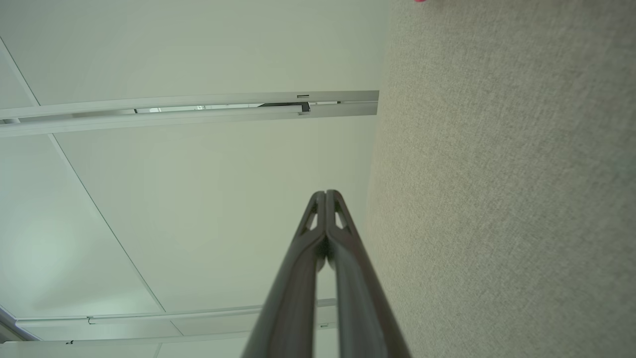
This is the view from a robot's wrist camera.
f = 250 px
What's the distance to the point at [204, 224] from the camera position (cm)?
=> I'd say 90.5 cm.
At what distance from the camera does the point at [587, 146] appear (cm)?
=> I'd say 10.6 cm.
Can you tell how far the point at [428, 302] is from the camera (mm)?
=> I'd estimate 245 mm.
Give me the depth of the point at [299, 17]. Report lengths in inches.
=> It's 24.3 in away.
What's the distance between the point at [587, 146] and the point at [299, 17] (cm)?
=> Best guess: 67.0 cm.
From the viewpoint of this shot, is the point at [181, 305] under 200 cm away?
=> Yes
